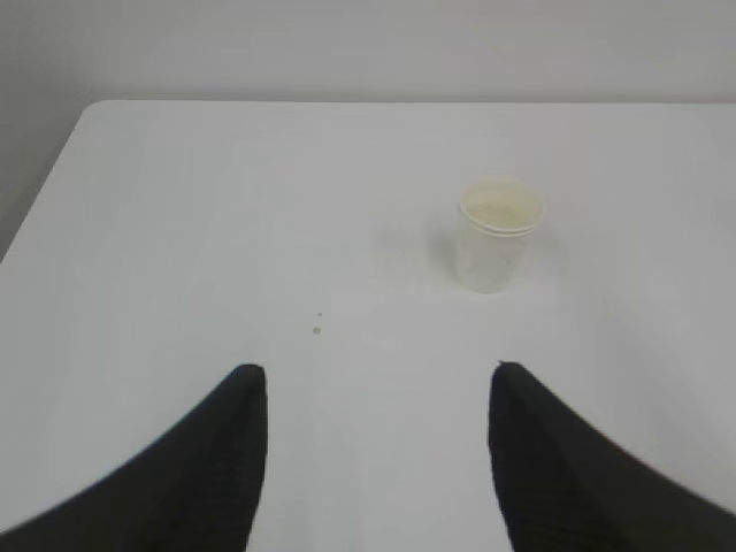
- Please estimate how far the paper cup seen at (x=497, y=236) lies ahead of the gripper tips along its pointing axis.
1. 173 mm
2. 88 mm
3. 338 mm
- 3.
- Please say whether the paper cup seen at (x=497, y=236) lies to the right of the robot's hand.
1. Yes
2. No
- 1.
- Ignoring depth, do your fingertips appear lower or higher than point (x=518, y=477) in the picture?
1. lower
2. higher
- 2.
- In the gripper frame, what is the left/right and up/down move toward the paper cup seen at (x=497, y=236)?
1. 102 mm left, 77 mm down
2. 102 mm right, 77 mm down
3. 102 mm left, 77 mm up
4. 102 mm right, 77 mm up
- 2.
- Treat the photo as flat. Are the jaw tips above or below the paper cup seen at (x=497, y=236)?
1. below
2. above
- 1.
